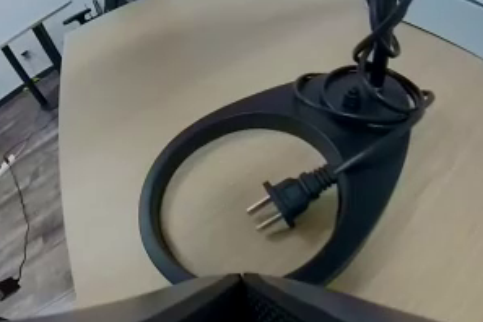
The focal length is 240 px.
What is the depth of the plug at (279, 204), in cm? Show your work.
Actual span ≈ 4.4 cm
Edges: (247, 213), (321, 193)
Apparent span = √((321 - 247)² + (213 - 193)²) = 77 px
Depth = focal length × actual span / apparent span = 240 × 4.4 / 77 = 13.7 cm
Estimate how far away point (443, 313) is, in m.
0.091
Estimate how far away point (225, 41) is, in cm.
31.9
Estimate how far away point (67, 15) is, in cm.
225.2
